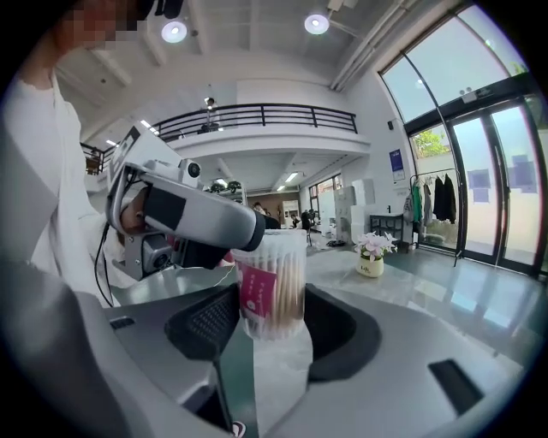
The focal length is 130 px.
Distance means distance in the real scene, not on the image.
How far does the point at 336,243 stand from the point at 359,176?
6.807 feet

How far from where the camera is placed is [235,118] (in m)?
2.398

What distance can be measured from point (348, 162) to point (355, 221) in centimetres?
194.2

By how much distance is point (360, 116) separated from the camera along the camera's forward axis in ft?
8.380

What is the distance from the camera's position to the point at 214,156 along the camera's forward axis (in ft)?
7.741

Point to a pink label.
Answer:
[253, 292]

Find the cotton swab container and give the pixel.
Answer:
[273, 287]

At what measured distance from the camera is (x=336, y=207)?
12.666 ft

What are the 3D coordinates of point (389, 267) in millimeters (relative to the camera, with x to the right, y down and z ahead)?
(578, 222, 499)

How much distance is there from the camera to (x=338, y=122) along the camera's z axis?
270.5 centimetres

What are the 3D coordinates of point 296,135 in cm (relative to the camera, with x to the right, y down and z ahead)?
(49.2, -182.5, 238.6)

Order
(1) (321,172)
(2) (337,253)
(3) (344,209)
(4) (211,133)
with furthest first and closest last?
(1) (321,172) → (3) (344,209) → (4) (211,133) → (2) (337,253)

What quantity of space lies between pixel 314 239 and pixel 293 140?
3557 mm

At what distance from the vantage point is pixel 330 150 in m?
2.626

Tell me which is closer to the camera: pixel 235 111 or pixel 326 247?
pixel 235 111

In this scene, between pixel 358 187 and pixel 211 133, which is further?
pixel 358 187

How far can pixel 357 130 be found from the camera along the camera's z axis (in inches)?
110.48

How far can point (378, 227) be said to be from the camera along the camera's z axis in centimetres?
261.9

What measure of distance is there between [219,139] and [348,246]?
3990mm
